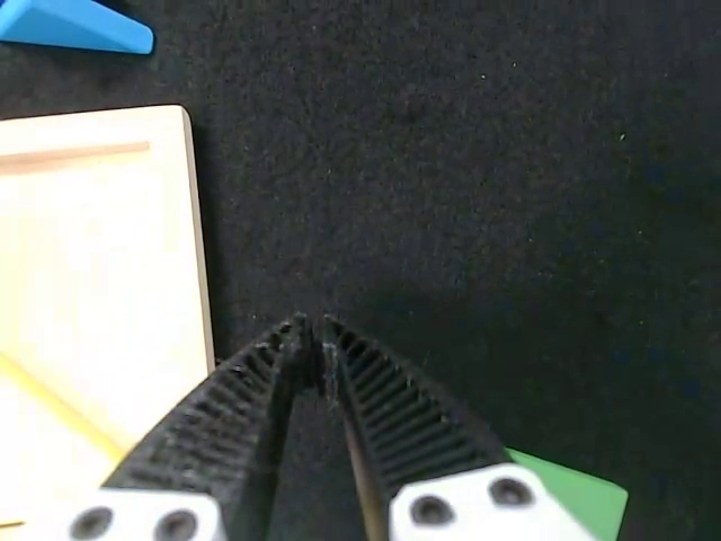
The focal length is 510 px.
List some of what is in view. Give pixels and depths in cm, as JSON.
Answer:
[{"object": "wooden tray", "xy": [169, 228], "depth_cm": 15.3}, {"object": "blue triangle", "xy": [73, 25], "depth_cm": 14.3}]

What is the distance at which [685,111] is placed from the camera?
0.549ft

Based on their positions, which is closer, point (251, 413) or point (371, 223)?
point (251, 413)

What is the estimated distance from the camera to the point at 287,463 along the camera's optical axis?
14.9 centimetres

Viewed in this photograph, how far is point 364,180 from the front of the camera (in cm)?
15.9

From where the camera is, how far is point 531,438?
0.503 ft

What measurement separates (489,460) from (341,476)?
7.3 cm

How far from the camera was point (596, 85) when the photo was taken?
167 millimetres

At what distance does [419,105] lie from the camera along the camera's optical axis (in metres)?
0.163

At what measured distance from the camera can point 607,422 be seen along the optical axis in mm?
155

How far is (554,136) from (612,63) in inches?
1.27

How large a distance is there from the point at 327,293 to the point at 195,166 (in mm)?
56

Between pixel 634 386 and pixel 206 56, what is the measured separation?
16.7cm

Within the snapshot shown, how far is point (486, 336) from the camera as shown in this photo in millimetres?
156

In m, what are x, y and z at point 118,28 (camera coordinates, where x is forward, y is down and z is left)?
(0.150, -0.068, 0.069)

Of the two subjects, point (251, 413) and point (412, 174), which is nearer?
point (251, 413)

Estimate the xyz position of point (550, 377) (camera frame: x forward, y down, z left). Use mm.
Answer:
(155, 35, -59)

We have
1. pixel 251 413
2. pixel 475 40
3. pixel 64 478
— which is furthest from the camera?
pixel 475 40
